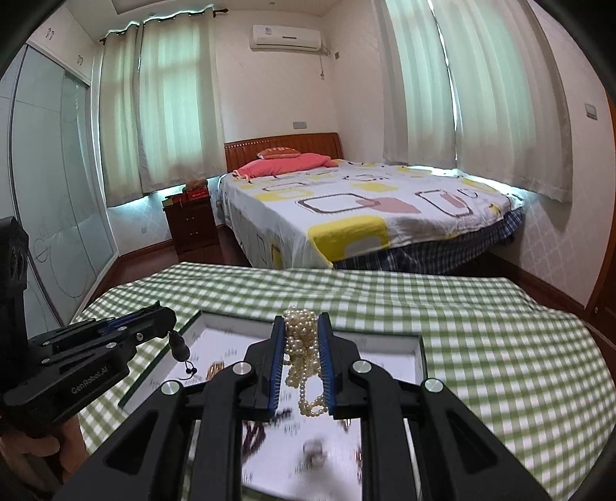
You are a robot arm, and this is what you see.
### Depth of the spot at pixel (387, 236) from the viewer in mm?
578

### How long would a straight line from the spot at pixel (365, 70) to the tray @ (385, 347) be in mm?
2608

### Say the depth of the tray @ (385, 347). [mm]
278

